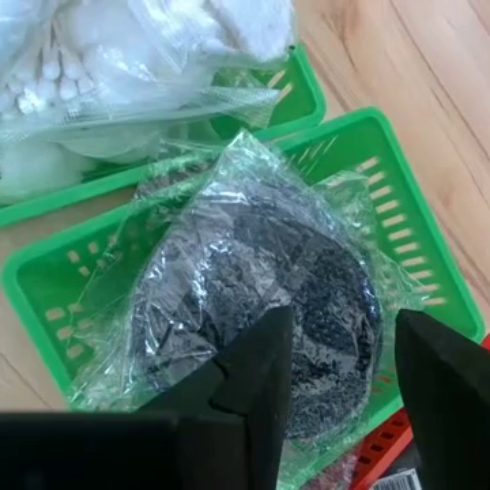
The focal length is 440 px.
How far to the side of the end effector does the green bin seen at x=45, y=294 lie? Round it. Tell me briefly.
From here, 0.09 metres left.
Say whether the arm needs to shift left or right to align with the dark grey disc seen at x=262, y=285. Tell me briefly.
Left!
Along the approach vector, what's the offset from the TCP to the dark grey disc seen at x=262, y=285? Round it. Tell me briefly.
Approx. 0.03 metres.
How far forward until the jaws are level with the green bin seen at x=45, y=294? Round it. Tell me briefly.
About 0.03 metres, forward only.
